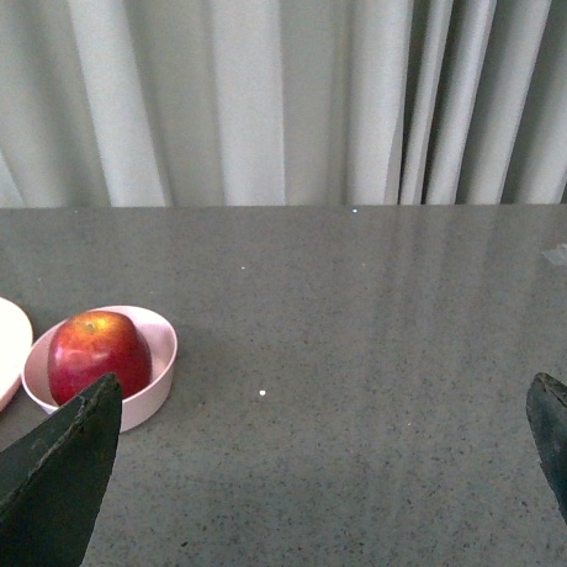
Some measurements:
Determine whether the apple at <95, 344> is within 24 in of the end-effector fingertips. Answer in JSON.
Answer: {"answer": true}
